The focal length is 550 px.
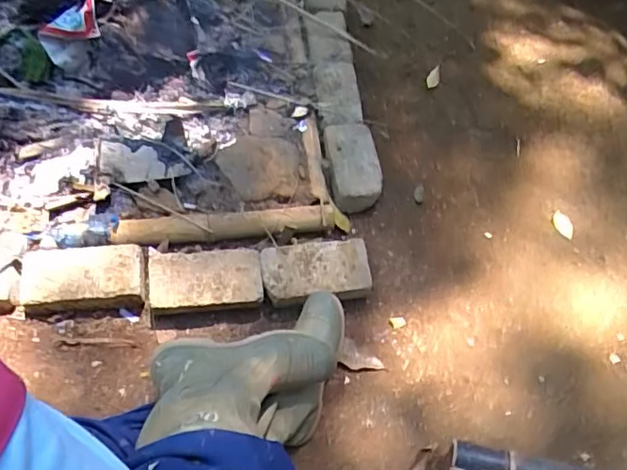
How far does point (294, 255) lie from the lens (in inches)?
42.78

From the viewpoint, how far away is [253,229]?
1.146 metres

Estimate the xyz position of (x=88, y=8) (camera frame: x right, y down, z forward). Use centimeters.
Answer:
(-56.6, -56.7, 142.8)

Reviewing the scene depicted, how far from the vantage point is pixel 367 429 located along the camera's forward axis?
0.978 meters

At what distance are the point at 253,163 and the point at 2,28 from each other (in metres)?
0.938

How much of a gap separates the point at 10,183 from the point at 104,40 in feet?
1.510

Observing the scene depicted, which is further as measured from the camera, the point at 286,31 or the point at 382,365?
the point at 286,31

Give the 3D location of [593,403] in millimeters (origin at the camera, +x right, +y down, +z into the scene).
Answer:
(535, 322, 1040)

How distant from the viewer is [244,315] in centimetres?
109.3

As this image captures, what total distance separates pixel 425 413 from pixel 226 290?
435 mm

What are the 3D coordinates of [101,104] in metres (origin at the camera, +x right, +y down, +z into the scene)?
(-0.529, -0.324, 1.401)

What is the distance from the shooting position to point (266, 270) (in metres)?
1.096

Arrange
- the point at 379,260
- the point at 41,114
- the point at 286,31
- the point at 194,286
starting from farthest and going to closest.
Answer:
the point at 286,31 → the point at 41,114 → the point at 379,260 → the point at 194,286

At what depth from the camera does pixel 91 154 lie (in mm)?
1197

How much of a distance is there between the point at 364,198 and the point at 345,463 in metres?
0.546

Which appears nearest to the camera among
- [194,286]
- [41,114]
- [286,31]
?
[194,286]

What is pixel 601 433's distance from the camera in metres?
0.996

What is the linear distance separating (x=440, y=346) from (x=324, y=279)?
268 millimetres

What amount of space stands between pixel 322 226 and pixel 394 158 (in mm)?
351

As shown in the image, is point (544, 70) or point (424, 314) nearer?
point (424, 314)

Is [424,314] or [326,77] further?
[326,77]

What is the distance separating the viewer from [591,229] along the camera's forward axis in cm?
130.4

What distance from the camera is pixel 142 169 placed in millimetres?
1188
